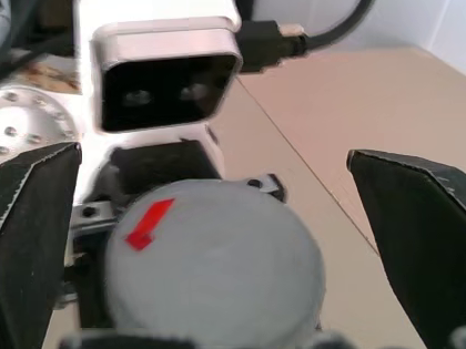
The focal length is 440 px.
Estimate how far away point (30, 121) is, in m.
0.215
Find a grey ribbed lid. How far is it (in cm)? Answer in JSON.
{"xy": [229, 275], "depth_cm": 9.5}
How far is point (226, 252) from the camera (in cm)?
10.0
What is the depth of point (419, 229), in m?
0.077
